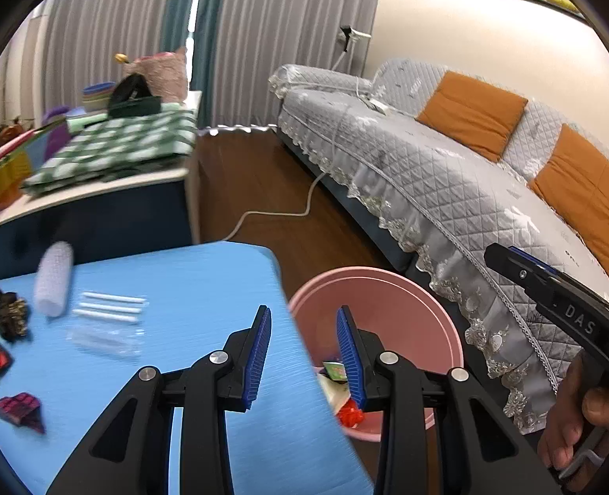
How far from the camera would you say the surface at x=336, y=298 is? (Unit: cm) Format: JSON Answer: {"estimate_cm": 36.4}
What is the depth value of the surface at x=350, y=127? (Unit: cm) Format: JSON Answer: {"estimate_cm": 77.2}
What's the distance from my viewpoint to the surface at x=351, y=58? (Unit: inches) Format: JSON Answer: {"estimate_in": 61.0}
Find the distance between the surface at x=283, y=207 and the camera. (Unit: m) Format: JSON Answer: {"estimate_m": 0.956}
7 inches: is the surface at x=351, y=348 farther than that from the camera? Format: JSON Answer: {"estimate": false}
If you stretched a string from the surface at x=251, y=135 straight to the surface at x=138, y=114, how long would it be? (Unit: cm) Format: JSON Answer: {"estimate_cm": 150.1}
